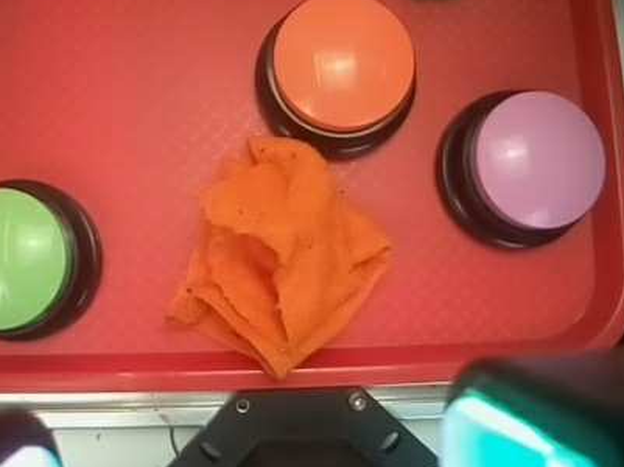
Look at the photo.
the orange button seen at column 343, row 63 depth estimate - 256 mm
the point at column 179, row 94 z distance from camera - 283 mm
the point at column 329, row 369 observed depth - 262 mm
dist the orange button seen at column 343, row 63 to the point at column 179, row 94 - 93 mm
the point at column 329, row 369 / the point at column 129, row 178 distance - 148 mm
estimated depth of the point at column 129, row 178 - 275 mm
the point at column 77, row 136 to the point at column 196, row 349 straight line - 135 mm
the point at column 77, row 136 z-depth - 274 mm
